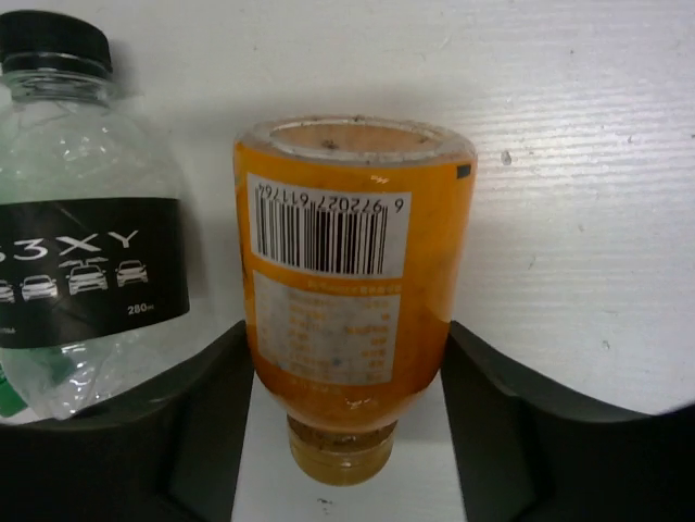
For the dark label at (80, 249) and the point at (429, 506), which is farther from the camera?
Answer:
the point at (429, 506)
How far off is the point at (521, 421) from whoever took this picture? Use cm. Roughly is fine.
Answer:
around 7 centimeters
Relative to the camera, is the point at (664, 184) nearer than the point at (370, 250)? Answer yes or no.
Answer:
no
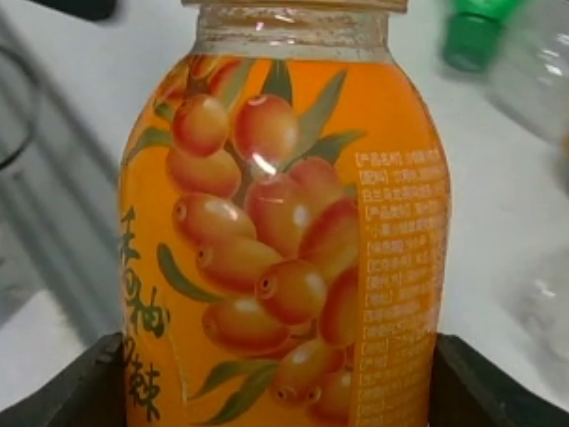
For the point at (260, 200) and the point at (487, 283), which is farther from the camera?
Answer:
the point at (487, 283)
How far off is the bottle at (289, 253) from whoever took this picture? Use cm. Roughly is fine.
Answer:
around 11 centimeters
